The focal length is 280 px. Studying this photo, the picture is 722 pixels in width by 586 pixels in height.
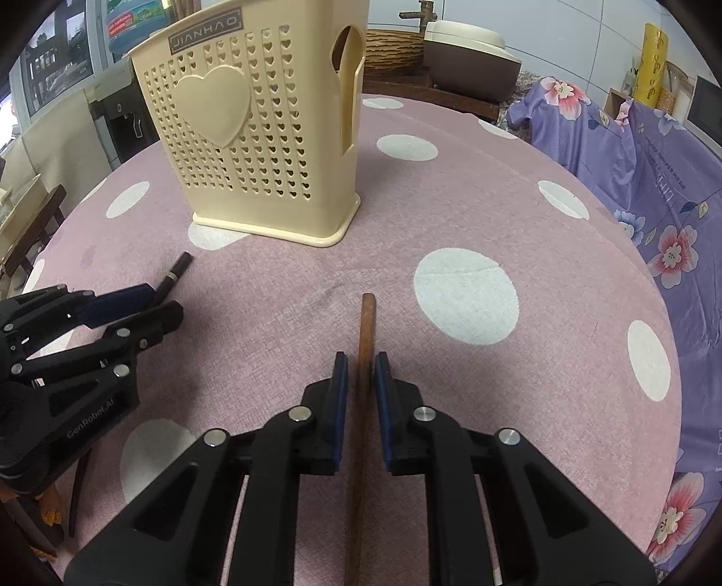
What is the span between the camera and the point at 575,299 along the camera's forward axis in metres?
0.15

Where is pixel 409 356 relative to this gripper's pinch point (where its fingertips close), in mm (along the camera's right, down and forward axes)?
(23, -4, 3)

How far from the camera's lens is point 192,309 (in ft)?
0.48

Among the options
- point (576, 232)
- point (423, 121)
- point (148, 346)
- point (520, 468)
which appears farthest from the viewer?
point (423, 121)

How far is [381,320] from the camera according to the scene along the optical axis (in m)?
0.14

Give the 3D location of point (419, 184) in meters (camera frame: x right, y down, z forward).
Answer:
(0.051, -0.093, 0.225)

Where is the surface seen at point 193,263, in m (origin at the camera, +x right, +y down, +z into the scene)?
(-0.117, -0.020, 0.169)

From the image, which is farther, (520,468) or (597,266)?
(597,266)

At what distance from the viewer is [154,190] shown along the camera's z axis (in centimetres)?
23.9

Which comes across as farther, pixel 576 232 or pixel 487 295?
pixel 576 232

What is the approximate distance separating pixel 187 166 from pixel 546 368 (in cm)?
26.0

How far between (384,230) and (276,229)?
7.4 cm

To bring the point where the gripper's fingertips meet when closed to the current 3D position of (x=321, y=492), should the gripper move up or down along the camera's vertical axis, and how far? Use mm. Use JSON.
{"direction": "down", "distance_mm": 49}

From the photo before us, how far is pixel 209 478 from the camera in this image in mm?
47

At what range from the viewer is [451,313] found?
0.485ft

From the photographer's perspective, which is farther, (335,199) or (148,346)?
(335,199)

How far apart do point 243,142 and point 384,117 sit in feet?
0.92

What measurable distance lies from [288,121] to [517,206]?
0.20 m

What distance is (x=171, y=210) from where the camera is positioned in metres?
0.21

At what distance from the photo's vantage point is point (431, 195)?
0.21m

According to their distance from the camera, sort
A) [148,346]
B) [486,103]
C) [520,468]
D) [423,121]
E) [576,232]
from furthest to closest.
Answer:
[486,103] > [423,121] > [576,232] > [148,346] > [520,468]

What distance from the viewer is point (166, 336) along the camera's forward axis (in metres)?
0.14

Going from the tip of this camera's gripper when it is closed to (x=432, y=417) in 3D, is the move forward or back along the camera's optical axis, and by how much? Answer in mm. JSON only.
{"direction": "back", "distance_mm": 55}

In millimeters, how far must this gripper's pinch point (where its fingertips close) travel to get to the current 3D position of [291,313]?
49

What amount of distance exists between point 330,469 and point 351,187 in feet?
0.56

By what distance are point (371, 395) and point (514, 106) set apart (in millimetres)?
690

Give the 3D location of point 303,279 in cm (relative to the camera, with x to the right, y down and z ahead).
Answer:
(-3.3, -0.7, 16.1)
